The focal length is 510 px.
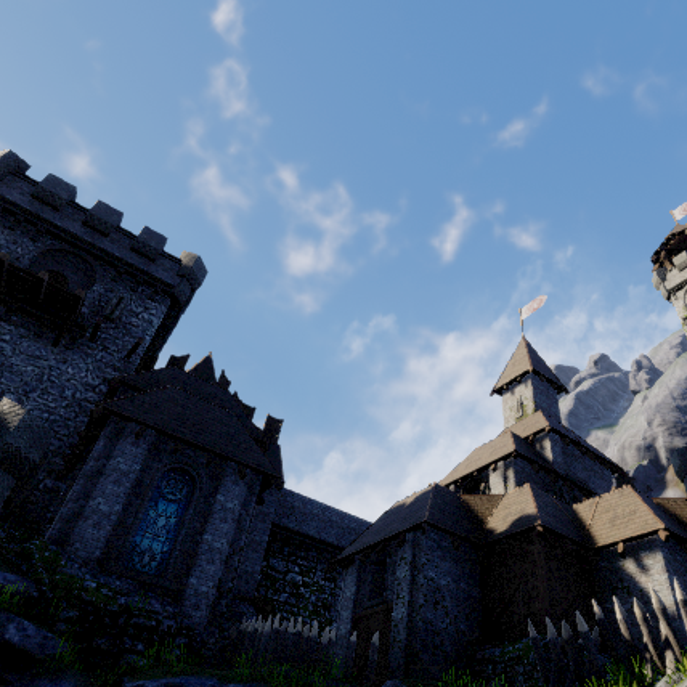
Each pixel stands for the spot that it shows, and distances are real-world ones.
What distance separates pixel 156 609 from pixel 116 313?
1592cm

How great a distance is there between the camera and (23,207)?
90.2 feet

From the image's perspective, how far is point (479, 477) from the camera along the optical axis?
27579 millimetres

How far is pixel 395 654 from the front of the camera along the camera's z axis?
1751 cm

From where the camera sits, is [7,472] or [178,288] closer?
[7,472]

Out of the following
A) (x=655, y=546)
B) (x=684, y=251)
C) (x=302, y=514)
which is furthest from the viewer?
(x=684, y=251)

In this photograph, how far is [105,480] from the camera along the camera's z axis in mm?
17327

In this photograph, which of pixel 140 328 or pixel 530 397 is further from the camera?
pixel 530 397

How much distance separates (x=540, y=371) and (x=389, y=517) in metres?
19.8

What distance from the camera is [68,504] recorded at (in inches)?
653

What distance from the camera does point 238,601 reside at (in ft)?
75.8

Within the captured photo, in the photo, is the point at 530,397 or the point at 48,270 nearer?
the point at 48,270

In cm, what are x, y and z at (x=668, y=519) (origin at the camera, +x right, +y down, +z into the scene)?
(1313, 713, 1936)

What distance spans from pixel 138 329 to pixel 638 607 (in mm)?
25023

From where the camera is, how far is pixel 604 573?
18.6 m

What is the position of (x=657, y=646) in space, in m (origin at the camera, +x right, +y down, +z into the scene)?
(7.28, 7.03, 10.99)

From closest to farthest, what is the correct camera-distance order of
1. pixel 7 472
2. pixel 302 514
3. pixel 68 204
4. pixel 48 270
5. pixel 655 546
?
pixel 7 472
pixel 655 546
pixel 48 270
pixel 68 204
pixel 302 514

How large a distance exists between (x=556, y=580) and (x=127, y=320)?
23.5m

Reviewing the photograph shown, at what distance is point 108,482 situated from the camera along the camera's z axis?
17348 mm

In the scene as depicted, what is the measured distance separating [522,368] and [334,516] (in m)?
17.7

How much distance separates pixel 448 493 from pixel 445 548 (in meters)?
3.76

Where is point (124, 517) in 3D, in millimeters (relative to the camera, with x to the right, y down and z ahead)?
(-7117, 5791, 17211)

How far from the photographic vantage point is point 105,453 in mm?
17987
